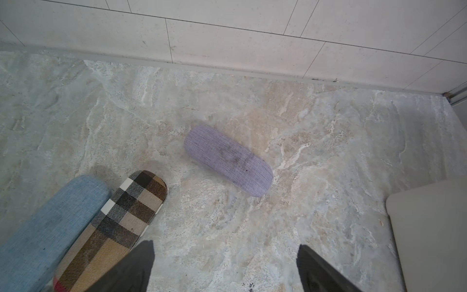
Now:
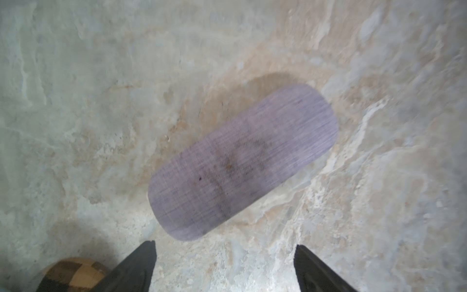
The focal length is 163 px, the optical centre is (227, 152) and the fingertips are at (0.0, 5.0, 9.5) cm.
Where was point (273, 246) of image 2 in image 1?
[250, 198]
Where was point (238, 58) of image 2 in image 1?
[245, 110]
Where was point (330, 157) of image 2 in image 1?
[282, 162]
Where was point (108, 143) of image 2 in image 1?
[176, 130]
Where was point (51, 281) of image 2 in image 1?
[138, 181]
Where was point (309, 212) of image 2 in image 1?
[270, 185]
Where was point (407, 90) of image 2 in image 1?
[318, 142]
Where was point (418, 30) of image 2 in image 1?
[323, 120]
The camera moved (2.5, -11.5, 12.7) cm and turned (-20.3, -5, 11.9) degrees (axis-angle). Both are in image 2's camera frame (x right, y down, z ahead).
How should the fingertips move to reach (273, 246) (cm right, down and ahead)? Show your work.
Same point in image 1: (250, 198)
Lens distortion: small
Corrected for the turn = (250, 198) rotated by (20.3, 5, -11.9) degrees = (267, 133)
Parallax in y = 133 - 246 = -113 px
Pixels from centre = 133 - 152 = -19 px
Depth = (focal length × move down - pixels from centre × move ahead) / parallax = (163 × (-11.5) - (-19) × 12.7) / (-113) = (-1874.5 - (-241.3)) / (-113) = -1633.2 / (-113) = 14.5 cm
Right of the camera ≈ 4.2 cm
Down from the camera ≈ 7.8 cm
From the fingertips = (right, down, depth) - fingertips = (4.2, 7.8, 14.5) - (0.0, 5.0, 9.5) = (4.2, 2.8, 5.0) cm
Between the fingers? no
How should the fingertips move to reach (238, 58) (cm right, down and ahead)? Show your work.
Same point in image 1: (245, 110)
Lens distortion: small
Corrected for the turn = (245, 110) rotated by (20.3, 5, -11.9) degrees = (247, 33)
Parallax in y = 33 - 58 = -25 px
Pixels from centre = 33 - 152 = -119 px
Depth = (focal length × move down - pixels from centre × move ahead) / parallax = (163 × (-11.5) - (-119) × 12.7) / (-25) = (-1874.5 - (-1511.3)) / (-25) = -363.2 / (-25) = 14.5 cm
Right of the camera ≈ 1.0 cm
Down from the camera ≈ -8.0 cm
From the fingertips = (right, down, depth) - fingertips = (1.0, -8.0, 14.5) - (0.0, 5.0, 9.5) = (1.0, -13.0, 5.0) cm
Between the fingers? no
